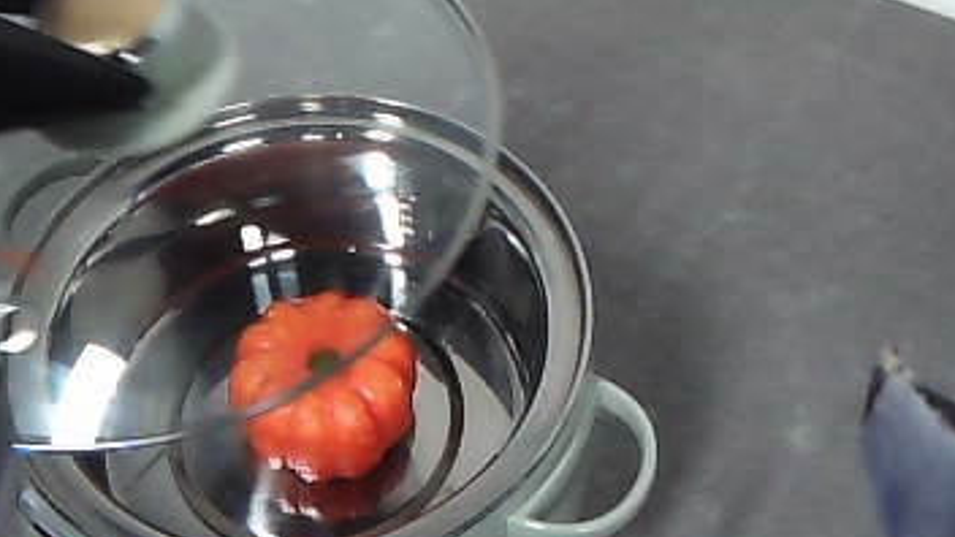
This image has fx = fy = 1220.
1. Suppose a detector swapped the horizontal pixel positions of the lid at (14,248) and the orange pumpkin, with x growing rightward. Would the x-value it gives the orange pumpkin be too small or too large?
too small
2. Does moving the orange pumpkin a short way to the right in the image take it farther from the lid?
yes
